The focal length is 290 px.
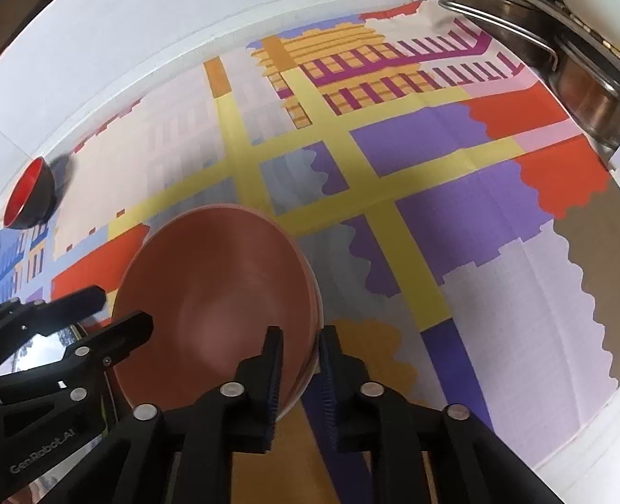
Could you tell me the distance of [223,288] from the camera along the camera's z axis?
6.82 inches

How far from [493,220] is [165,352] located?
248 mm

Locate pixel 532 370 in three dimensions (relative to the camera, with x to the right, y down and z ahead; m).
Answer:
(0.156, 0.081, 0.143)

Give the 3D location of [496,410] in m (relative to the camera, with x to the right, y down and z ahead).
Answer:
(0.125, 0.104, 0.140)

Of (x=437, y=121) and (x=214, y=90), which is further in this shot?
(x=214, y=90)

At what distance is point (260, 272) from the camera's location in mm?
165

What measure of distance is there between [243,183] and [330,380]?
196mm

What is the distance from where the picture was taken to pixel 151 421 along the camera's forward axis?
2.32 inches

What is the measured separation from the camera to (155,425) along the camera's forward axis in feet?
0.190

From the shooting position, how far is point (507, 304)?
0.165 metres

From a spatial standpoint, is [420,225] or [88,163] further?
[88,163]

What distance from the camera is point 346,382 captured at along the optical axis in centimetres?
8.1

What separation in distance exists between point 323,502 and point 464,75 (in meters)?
0.423

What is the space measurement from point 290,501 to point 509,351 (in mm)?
179

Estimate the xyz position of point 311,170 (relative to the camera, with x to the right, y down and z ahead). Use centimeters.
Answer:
(0.1, -6.7, 23.2)

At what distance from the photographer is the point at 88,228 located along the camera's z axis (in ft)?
0.869

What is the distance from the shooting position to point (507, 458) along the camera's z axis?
44 mm

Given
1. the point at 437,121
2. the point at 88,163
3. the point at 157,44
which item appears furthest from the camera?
the point at 88,163

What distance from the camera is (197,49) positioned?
0.309 m

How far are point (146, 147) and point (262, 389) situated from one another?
328mm

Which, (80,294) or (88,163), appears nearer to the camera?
(80,294)

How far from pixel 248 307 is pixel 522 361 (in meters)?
0.189

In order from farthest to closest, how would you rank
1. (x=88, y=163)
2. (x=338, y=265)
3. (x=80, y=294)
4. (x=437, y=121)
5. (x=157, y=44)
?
(x=88, y=163), (x=157, y=44), (x=437, y=121), (x=338, y=265), (x=80, y=294)
